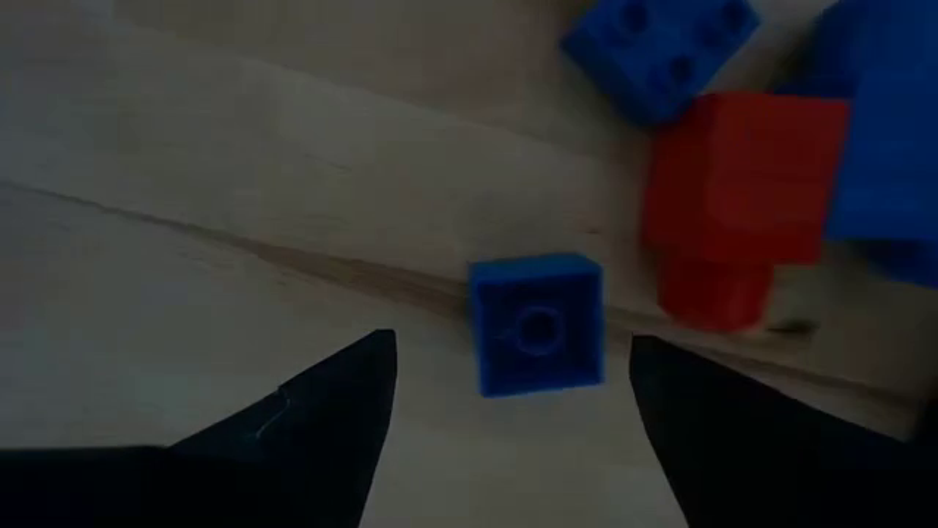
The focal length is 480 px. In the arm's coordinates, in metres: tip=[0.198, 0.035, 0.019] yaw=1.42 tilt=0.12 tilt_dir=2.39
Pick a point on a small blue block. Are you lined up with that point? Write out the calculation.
Small blue block: at (538, 323)
Going straight down, the gripper lands at: (511, 325)
Gap right in the picture ≈ 0.007 m
Gap up in the picture ≈ -0.001 m
Picture right, in the arm's axes = (cos(yaw), sin(yaw)) = (cos(1.42), sin(1.42)) = (0.150, 0.989)
Picture up, in the arm's axes = (-sin(yaw), cos(yaw)) = (-0.989, 0.150)
Move = gap right × picture right + gap up × picture up = 0.007 × (0.150, 0.989) + (-0.001) × (-0.989, 0.150) = (0.002, 0.007) m
Target = tip + move = (0.198, 0.035) + (0.002, 0.007) = (0.200, 0.042) m
Length of the move = √(0.002² + 0.007²) = 0.007 m
Lined up (within 0.02 m)? 0.007 < 0.02, so yes
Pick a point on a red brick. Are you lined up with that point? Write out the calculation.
Red brick: at (740, 192)
Going straight down, the gripper lands at: (511, 325)
Gap right in the picture ≈ 0.052 m
Gap up in the picture ≈ 0.034 m
Picture right, in the arm's axes = (cos(yaw), sin(yaw)) = (cos(1.42), sin(1.42)) = (0.150, 0.989)
Picture up, in the arm's axes = (-sin(yaw), cos(yaw)) = (-0.989, 0.150)
Move = gap right × picture right + gap up × picture up = 0.052 × (0.150, 0.989) + 0.034 × (-0.989, 0.150) = (-0.026, 0.057) m
Target = tip + move = (0.198, 0.035) + (-0.026, 0.057) = (0.172, 0.092) m
Length of the move = √((-0.026)² + 0.057²) = 0.063 m
Lined up (within 0.02 m)? 0.063 ≥ 0.02, so no
